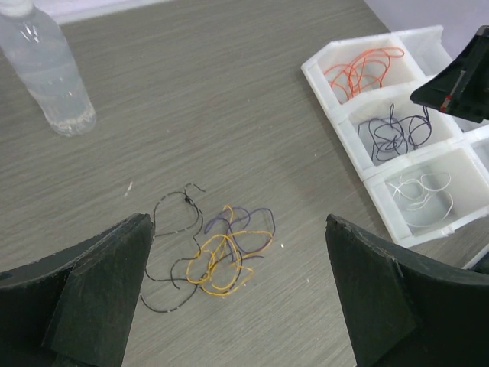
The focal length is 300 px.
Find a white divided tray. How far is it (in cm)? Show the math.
Location: (447, 160)
Opposite edges: (366, 37), (464, 225)
Apparent size = sqrt((464 - 366)**2 + (225 - 37)**2) = 212 px
True size ~ 36.1 cm
Distance from the camera = focal length * true size / apparent size = 300 * 36.1 / 212 = 51.1 cm
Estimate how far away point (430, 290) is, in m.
0.068
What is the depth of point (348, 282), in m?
0.119
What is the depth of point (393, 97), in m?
0.510
